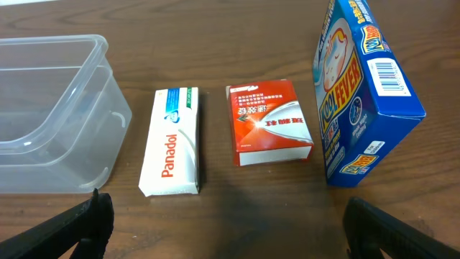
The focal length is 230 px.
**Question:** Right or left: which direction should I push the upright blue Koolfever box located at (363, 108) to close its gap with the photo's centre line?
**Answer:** Left

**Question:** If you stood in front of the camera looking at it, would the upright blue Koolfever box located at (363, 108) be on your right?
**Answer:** No

